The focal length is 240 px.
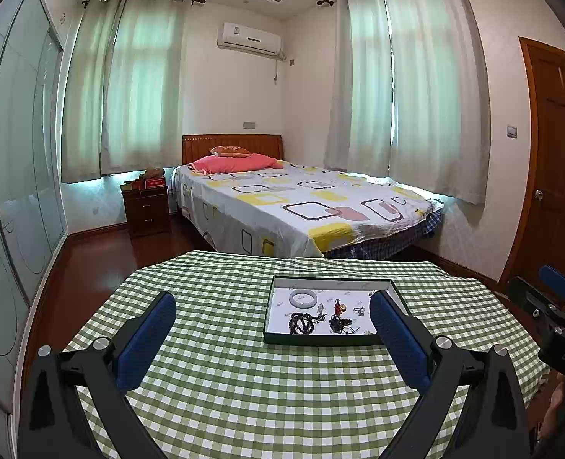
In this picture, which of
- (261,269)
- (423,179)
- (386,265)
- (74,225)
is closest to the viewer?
(261,269)

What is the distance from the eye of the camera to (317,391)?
0.327 m

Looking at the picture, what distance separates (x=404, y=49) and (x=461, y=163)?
1.085 meters

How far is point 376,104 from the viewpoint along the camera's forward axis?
5.850ft

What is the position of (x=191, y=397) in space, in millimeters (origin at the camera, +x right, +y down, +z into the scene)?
(-146, 278, 293)

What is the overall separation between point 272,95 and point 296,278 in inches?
116.20

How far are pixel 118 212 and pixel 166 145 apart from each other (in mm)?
895

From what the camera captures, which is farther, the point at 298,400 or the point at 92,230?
the point at 92,230

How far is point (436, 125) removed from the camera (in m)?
1.406

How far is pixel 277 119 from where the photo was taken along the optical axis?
299.5 centimetres

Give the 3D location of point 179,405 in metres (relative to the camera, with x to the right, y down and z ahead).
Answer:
(-0.163, 0.285, 0.274)

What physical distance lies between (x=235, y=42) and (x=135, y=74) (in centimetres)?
123.2

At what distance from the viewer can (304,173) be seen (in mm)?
2167

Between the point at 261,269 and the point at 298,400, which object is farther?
the point at 261,269

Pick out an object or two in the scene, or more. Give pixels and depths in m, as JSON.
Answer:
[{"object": "bench", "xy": [273, 394], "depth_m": 0.321}, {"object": "floor", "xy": [94, 263], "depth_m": 1.476}]

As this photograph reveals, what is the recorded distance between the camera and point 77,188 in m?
1.716

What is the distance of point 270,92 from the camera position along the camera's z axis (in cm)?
279.7

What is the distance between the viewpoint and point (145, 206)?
1960 mm
